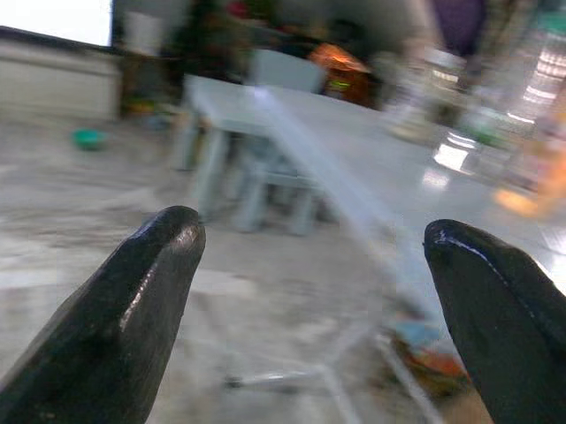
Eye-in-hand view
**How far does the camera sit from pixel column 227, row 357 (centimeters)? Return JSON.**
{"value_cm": 96.8}

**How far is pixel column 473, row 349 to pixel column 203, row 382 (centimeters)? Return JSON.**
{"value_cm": 94.1}

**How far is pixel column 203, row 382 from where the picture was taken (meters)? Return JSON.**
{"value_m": 0.895}

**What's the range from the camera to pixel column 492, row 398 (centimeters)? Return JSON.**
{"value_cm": 7.6}

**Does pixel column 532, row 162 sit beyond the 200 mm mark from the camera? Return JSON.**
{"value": true}

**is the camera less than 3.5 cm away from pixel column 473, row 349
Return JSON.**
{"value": false}

